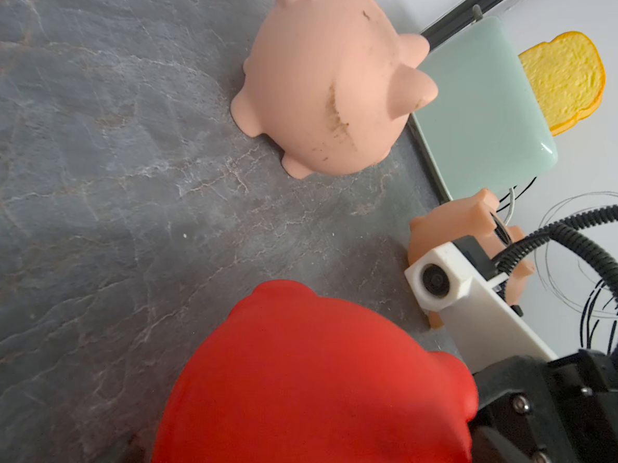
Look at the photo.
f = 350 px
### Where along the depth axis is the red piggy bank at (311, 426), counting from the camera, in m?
0.082 m

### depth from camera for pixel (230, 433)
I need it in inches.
3.3 in

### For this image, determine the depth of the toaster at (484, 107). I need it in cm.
49.5 cm

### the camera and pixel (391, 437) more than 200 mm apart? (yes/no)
no

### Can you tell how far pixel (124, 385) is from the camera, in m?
0.129 m

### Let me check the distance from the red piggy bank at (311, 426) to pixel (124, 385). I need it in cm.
8.5 cm

